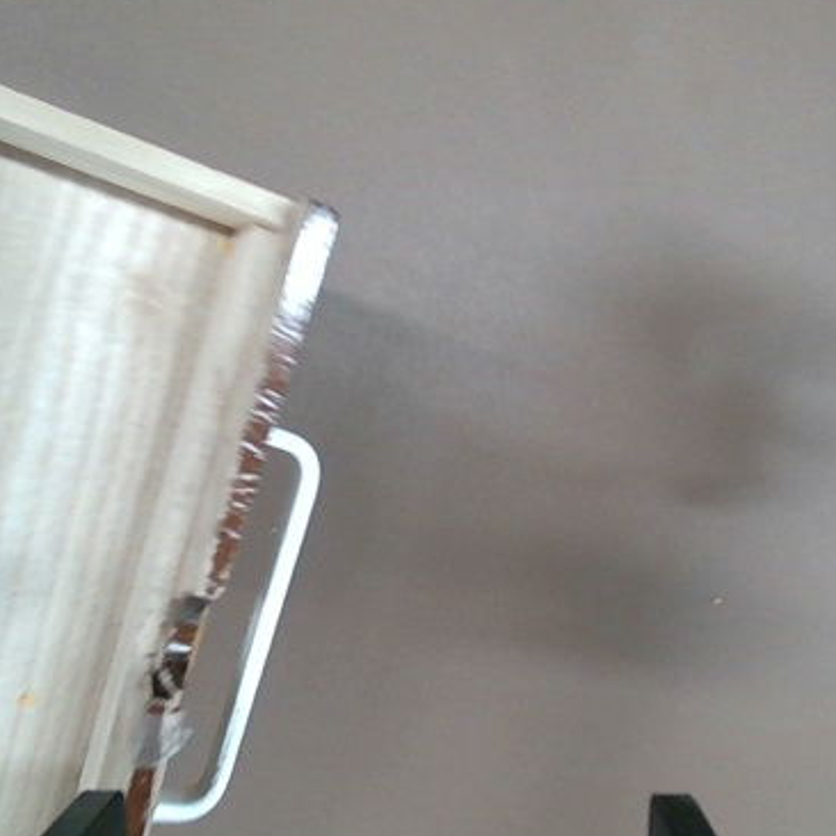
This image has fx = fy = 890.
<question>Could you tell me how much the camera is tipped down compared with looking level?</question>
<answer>71°</answer>
